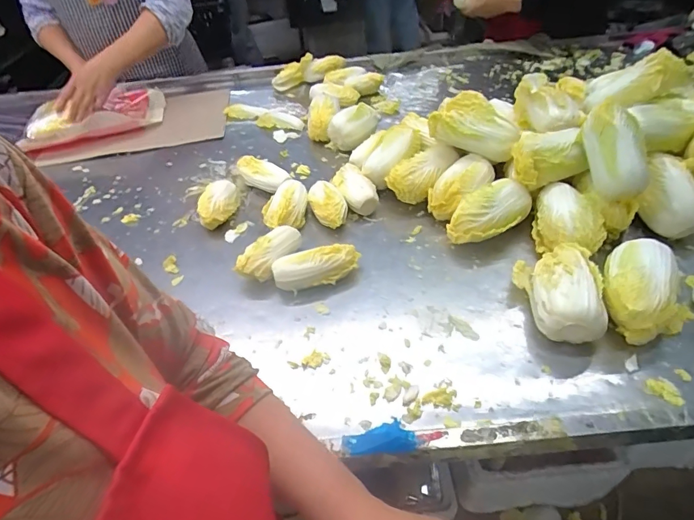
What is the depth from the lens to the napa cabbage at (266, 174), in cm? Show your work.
Edges: (238, 159), (289, 177)
True size across the view ≈ 10.4 cm
Apparent size = sqrt((289 - 238)^2 + (177 - 159)^2) = 54 px
Focal length ≈ 430 px
Depth = focal length * true size / apparent size = 430 * 10.4 / 54 = 82.8 cm
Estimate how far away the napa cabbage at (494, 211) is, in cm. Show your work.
Edges: (446, 234), (529, 192)
True size across the view ≈ 14.2 cm
Apparent size = sqrt((529 - 446)^2 + (234 - 192)^2) = 93 px
Depth = focal length * true size / apparent size = 430 * 14.2 / 93 = 65.7 cm
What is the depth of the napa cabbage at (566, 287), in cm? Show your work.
Edges: (561, 243), (561, 342)
True size across the view ≈ 12.5 cm
Apparent size = 342 - 243 = 99 px
Depth = focal length * true size / apparent size = 430 * 12.5 / 99 = 54.3 cm
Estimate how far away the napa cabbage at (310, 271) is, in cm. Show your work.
Edges: (272, 275), (359, 257)
True size across the view ≈ 12.7 cm
Apparent size = sqrt((359 - 272)^2 + (275 - 257)^2) = 89 px
Depth = focal length * true size / apparent size = 430 * 12.7 / 89 = 61.4 cm
